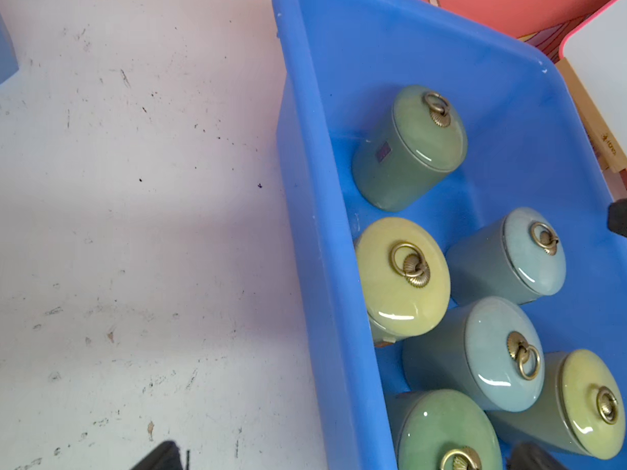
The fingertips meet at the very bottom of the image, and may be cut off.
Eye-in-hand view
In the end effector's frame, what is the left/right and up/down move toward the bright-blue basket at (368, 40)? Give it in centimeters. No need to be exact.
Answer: Go 2 cm right and 12 cm up.
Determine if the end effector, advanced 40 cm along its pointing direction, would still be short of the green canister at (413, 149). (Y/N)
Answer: N
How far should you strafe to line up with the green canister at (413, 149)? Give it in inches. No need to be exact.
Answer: It's 2 in right.
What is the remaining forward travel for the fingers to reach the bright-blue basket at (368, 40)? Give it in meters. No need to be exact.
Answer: That'd be 0.27 m.
